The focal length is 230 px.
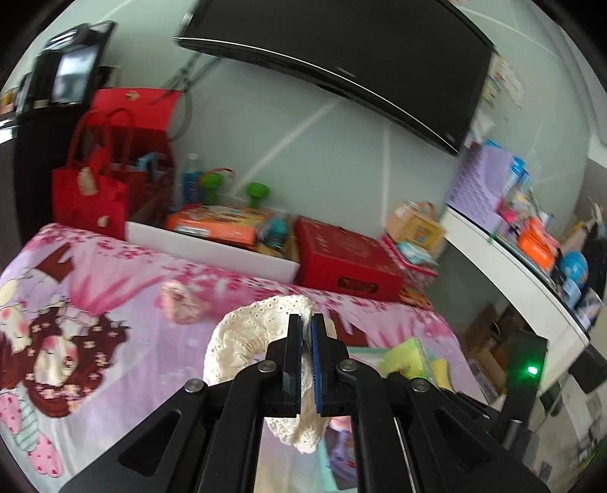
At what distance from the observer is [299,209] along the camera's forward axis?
79.2cm

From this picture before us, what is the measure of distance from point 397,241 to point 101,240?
2.926ft

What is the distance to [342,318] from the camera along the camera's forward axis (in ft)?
1.569

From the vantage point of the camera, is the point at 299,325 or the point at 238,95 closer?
the point at 299,325

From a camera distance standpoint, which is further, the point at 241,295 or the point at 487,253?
the point at 487,253

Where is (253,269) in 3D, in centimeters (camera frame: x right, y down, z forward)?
(-10.8, 1.8, 50.7)

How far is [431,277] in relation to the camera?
0.785 meters

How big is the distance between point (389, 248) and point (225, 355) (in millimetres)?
789

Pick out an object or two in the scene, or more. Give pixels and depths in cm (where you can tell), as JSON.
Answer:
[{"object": "wall-mounted screen", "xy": [360, 65], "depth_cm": 41.3}, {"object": "red box", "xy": [345, 258], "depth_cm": 63.3}, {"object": "bed", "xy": [125, 273], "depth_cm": 33.6}, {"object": "lace cloth", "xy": [250, 341]}, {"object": "red bag", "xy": [91, 190]}]

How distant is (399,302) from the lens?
72.2 centimetres

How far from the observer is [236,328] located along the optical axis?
12.8cm

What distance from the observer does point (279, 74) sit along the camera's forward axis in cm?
53.5

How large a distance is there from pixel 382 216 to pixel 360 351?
0.609 meters

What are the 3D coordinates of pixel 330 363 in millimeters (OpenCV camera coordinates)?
(10, 38, 82)

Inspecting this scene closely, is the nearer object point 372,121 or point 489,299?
point 372,121

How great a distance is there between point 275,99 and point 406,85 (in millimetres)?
384

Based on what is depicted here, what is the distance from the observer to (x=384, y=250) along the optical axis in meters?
0.826

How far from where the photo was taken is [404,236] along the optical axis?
0.788 m
